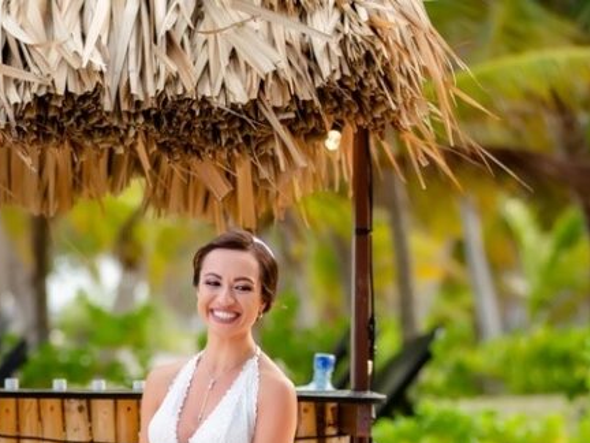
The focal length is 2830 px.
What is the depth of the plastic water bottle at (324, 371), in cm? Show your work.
Opposite edges: (324, 352), (321, 390)
True size: about 13.5 cm
Size in pixels = sqrt((324 - 321)^2 + (390 - 352)^2) = 38 px
Distance = focal length * true size / size in pixels = 2830 * 13.5 / 38 = 1005.4 cm
